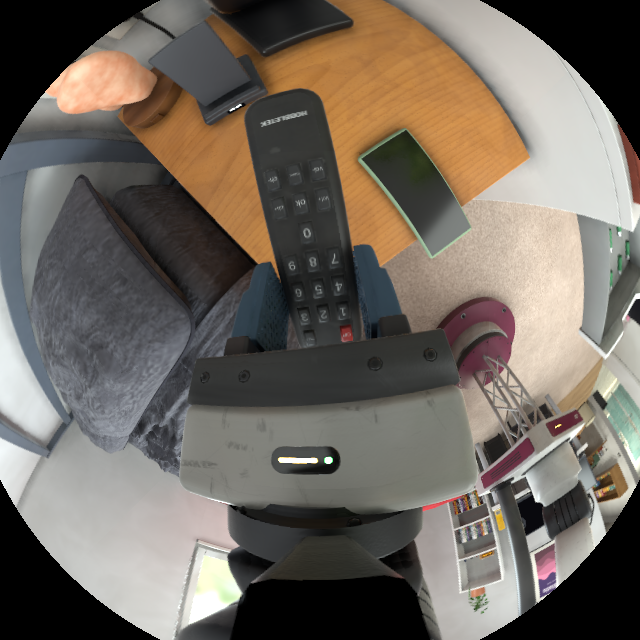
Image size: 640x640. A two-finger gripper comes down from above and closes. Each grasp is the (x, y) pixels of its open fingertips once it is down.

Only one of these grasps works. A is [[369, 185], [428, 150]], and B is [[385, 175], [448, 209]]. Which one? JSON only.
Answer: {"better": "A", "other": "too_narrow"}

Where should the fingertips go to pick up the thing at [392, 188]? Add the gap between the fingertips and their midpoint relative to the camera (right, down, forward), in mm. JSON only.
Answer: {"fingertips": [[388, 214], [446, 173]], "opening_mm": 90, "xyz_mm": [108, -138, 188]}

